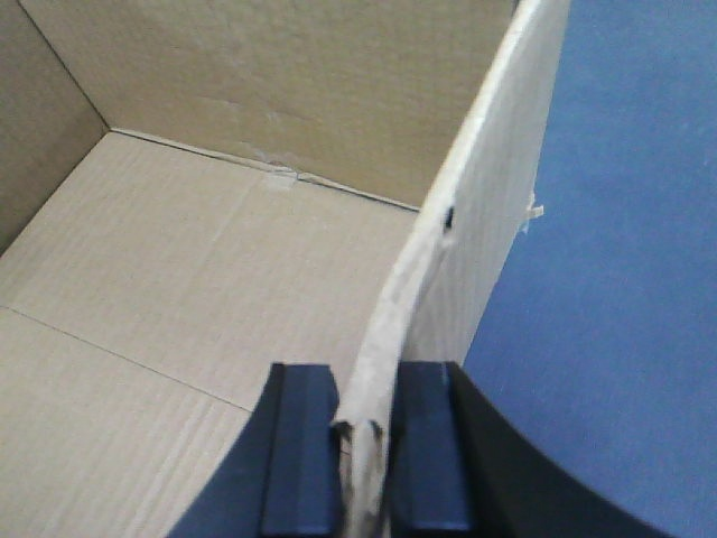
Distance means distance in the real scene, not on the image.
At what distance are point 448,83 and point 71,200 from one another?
0.28 meters

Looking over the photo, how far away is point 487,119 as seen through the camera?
0.12 metres

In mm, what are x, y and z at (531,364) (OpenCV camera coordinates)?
(134, 89, 429)

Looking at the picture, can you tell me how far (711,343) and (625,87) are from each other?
0.29m

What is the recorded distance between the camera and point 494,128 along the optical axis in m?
0.13

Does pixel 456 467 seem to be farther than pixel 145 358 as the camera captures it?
No

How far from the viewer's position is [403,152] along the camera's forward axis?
0.992 ft

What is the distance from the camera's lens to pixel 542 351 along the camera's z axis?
435 millimetres

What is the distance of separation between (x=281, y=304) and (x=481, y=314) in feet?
0.48

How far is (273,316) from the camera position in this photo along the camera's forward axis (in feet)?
1.02

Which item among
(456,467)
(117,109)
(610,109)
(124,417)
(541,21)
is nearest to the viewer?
(456,467)

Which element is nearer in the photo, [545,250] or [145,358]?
[145,358]

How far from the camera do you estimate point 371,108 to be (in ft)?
0.93

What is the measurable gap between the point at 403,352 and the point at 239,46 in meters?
0.23

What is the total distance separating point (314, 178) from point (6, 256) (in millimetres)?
208

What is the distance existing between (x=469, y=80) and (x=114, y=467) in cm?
25.4

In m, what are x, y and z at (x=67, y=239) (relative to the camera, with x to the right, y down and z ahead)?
(-0.190, -0.007, 0.362)

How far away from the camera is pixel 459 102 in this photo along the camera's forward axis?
0.841 feet

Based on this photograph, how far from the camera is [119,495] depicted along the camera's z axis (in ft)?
0.89

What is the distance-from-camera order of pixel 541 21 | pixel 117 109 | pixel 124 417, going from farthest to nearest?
pixel 117 109 > pixel 124 417 > pixel 541 21

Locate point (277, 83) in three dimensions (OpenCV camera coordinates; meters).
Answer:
(-0.044, -0.089, 0.298)

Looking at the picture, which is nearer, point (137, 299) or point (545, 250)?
point (137, 299)

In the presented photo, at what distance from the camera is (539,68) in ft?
0.58
